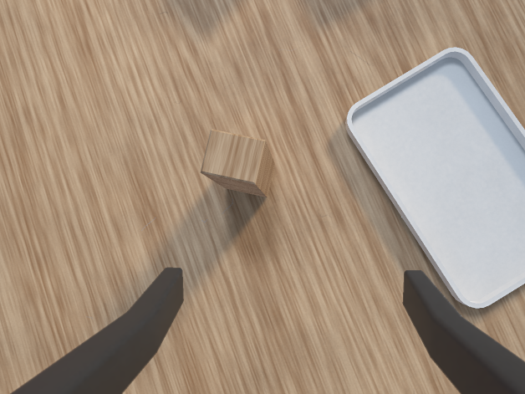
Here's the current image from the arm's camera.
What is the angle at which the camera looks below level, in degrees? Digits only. 83
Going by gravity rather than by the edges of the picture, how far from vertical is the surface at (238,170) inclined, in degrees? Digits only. 90
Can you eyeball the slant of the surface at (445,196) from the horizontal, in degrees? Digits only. 0
